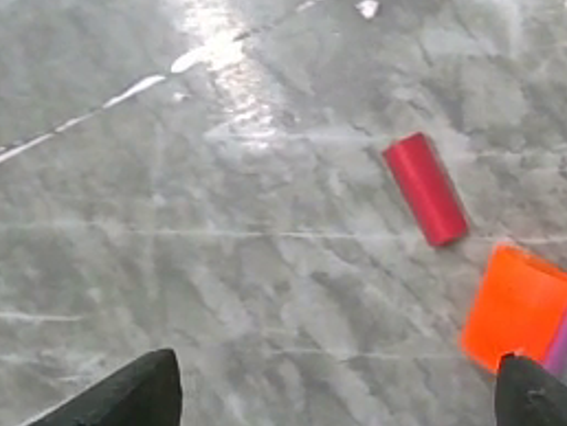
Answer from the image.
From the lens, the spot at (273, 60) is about 25.3 centimetres away.
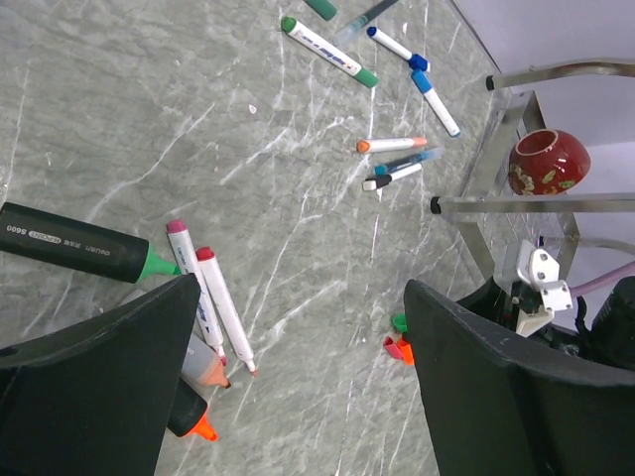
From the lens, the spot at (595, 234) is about 80.8 centimetres away.
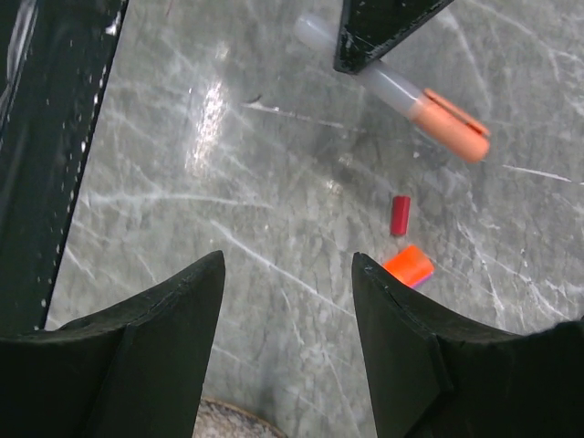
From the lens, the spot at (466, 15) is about 30.7 centimetres away.
